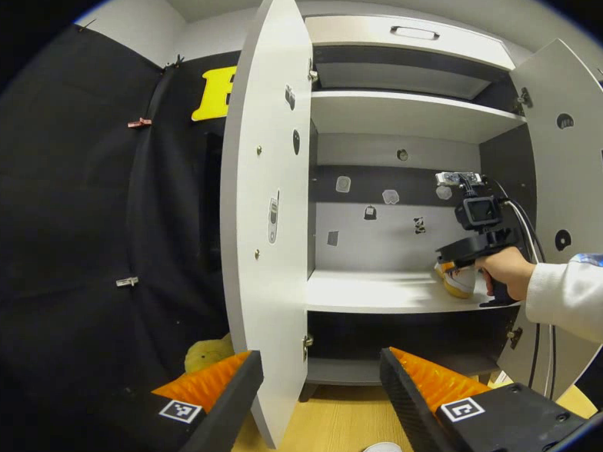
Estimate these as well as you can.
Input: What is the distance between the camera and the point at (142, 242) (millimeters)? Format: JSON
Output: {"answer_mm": 815}
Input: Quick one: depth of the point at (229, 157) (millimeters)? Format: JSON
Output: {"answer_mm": 175}
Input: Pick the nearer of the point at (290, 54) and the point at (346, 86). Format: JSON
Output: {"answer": "point at (290, 54)"}
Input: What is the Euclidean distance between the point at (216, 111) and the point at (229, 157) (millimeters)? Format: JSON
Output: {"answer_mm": 848}
